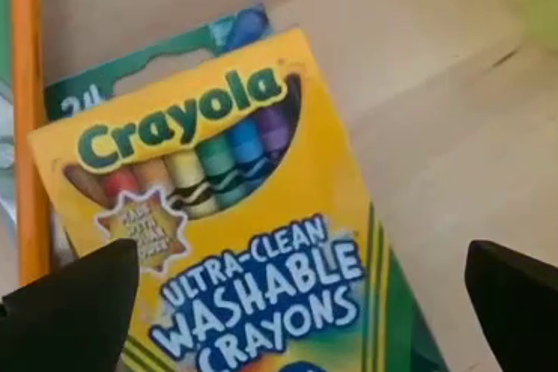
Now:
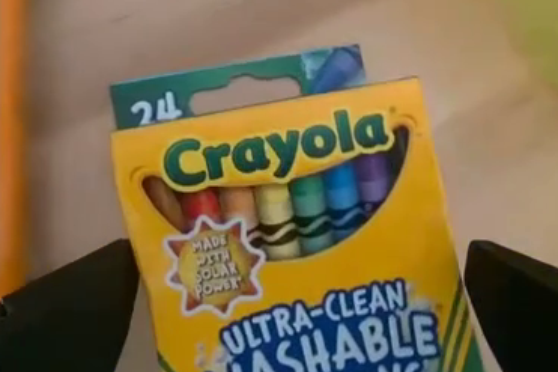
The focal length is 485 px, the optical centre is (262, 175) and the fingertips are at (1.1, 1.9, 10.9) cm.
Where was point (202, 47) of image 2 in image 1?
[198, 14]
